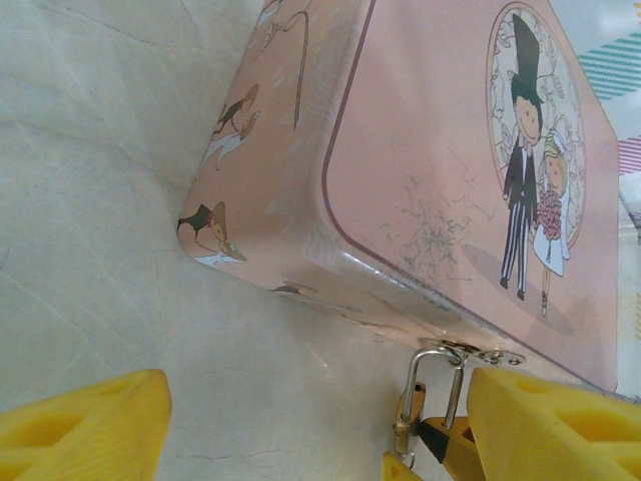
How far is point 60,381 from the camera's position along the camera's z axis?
124mm

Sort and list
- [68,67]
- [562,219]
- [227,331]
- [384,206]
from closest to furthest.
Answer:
[384,206] < [68,67] < [227,331] < [562,219]

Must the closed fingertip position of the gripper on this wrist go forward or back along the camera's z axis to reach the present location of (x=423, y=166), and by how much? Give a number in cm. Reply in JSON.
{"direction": "forward", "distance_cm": 2.2}

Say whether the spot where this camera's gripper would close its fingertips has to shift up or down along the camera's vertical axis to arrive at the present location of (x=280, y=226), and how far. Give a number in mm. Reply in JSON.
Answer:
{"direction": "up", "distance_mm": 39}

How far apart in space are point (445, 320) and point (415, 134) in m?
0.063

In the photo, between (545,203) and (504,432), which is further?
(545,203)

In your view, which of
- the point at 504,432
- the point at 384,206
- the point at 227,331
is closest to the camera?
the point at 504,432

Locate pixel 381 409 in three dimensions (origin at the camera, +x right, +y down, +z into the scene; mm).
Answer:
(37, 94, 220)

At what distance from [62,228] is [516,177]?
168 millimetres

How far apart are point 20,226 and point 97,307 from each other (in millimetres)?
34

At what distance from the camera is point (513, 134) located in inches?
6.22

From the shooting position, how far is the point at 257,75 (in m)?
0.147

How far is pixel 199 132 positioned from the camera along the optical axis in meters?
0.162

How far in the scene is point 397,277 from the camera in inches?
4.12

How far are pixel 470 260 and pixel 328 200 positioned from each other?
6.3cm

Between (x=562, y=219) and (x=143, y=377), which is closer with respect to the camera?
(x=143, y=377)

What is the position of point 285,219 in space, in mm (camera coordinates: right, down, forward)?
(-7, -5, 96)

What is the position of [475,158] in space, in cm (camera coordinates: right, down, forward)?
(5.5, -2.9, 13.5)

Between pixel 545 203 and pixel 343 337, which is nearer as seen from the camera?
pixel 545 203

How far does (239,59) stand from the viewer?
0.580 feet

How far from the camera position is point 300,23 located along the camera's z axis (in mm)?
132

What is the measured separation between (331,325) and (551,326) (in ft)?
0.328

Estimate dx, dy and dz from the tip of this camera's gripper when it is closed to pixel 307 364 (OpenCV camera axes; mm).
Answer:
(-4, 24, 96)

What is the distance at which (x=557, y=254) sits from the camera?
0.182 m

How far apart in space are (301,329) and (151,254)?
0.258 ft

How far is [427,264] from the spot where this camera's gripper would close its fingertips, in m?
0.047

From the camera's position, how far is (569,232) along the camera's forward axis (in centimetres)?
19.5
